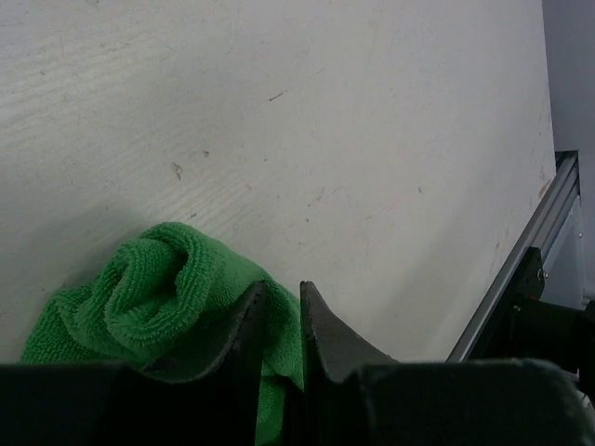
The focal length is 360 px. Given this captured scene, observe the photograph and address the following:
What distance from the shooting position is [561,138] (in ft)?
1.731

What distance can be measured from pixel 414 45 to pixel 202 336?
244mm

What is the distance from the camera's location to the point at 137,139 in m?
0.138

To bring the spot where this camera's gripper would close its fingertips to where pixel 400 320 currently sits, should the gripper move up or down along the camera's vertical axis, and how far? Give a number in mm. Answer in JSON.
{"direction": "down", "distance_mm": 46}

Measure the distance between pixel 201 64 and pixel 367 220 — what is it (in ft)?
0.443

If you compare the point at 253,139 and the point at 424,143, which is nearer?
the point at 253,139

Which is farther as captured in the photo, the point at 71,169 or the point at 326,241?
the point at 326,241

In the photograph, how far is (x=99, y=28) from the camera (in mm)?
126

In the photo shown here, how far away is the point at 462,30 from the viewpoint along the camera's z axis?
0.958ft

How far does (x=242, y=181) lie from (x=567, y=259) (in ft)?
1.910

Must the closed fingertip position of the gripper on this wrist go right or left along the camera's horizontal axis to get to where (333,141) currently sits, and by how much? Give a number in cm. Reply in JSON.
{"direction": "right", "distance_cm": 2.5}

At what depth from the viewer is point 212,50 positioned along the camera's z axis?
15.5cm

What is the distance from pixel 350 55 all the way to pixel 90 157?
0.151 m

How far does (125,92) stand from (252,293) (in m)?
0.088

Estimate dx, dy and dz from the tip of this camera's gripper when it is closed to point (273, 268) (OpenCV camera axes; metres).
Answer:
(-0.007, -0.002, 0.040)

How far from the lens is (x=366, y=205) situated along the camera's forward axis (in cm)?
23.3

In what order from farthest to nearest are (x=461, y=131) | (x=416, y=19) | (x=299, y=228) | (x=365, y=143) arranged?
1. (x=461, y=131)
2. (x=416, y=19)
3. (x=365, y=143)
4. (x=299, y=228)

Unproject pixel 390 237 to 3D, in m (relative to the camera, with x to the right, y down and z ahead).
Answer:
(0.061, 0.008, 0.253)

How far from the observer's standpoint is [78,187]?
0.416 feet

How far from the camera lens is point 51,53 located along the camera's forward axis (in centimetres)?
11.8

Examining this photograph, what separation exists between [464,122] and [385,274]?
157mm

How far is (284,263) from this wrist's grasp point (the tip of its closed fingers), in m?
0.044

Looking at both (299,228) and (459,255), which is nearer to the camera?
(299,228)

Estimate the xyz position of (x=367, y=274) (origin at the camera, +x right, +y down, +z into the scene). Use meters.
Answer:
(0.042, 0.032, 0.240)

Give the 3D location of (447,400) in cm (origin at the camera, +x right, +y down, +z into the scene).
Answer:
(1.3, 1.5, 3.2)

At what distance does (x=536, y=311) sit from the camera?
0.376 m

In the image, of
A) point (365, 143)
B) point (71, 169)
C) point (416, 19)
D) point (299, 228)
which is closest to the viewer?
point (71, 169)
